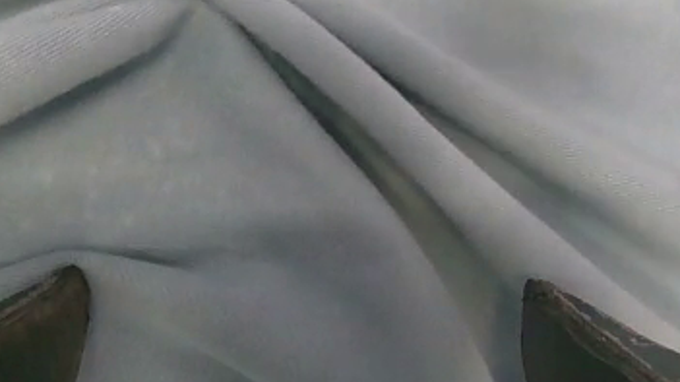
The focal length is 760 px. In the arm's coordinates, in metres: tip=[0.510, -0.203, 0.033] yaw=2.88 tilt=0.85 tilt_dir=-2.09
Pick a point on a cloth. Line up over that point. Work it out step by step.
Cloth: pixel (322, 37)
Where the gripper would land: (289, 284)
Gap right in the image ≈ 0.005 m
Gap up in the image ≈ 0.051 m
Image right, in the arm's axes = (cos(yaw), sin(yaw)) = (cos(2.88), sin(2.88)) = (-0.966, 0.259)
Image up, in the arm's axes = (-sin(yaw), cos(yaw)) = (-0.259, -0.966)
Move = gap right * image right + gap up * image up = 0.005 * (-0.966, 0.259) + 0.051 * (-0.259, -0.966) = (-0.018, -0.048) m
Goal = tip + move = (0.510, -0.203) + (-0.018, -0.048) = (0.492, -0.251) m
Length of the move = sqrt((-0.018)^2 + (-0.048)^2) = 0.051 m
Lined up before the move (within 0.02 m)? 0.051 >= 0.02, so no
